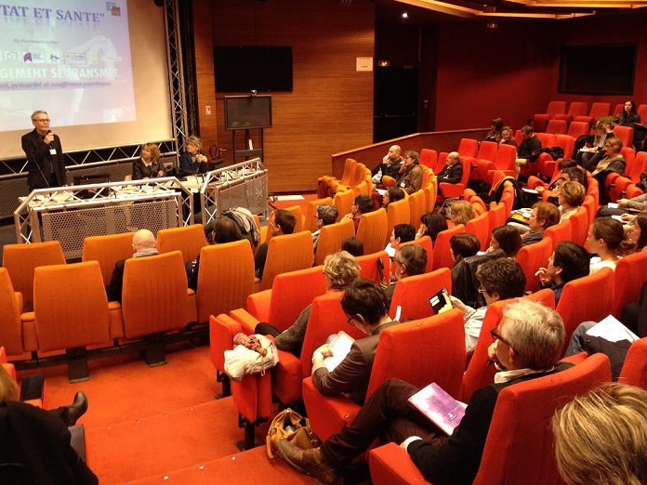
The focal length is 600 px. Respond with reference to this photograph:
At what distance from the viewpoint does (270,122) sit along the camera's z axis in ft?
36.1

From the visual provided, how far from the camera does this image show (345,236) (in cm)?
527

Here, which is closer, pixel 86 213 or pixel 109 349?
pixel 109 349

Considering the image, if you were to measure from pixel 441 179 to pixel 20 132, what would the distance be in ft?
20.2

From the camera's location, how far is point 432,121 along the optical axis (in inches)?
581

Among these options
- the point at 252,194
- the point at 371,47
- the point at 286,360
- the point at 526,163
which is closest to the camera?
the point at 286,360

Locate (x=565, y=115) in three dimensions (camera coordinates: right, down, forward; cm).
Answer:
(555, -291, 1381)

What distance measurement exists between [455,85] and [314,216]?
9694mm

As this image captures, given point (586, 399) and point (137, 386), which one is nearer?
point (586, 399)

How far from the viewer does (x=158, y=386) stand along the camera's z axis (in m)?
3.95

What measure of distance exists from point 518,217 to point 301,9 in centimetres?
723

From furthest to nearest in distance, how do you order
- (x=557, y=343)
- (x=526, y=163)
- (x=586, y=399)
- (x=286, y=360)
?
1. (x=526, y=163)
2. (x=286, y=360)
3. (x=557, y=343)
4. (x=586, y=399)

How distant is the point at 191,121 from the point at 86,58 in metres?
2.14

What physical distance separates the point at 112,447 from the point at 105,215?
142 inches

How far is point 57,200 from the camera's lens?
20.2 ft

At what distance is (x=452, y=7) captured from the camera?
1305 cm

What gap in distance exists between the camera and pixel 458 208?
5.29m

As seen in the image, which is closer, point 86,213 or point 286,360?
point 286,360

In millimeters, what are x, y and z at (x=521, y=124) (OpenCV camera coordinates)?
(5154, -3079, 15649)

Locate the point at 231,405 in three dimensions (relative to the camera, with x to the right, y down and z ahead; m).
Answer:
(-0.55, 0.97, 3.58)

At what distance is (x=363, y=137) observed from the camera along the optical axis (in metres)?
12.4

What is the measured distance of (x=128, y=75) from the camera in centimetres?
994

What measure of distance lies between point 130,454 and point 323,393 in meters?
1.17
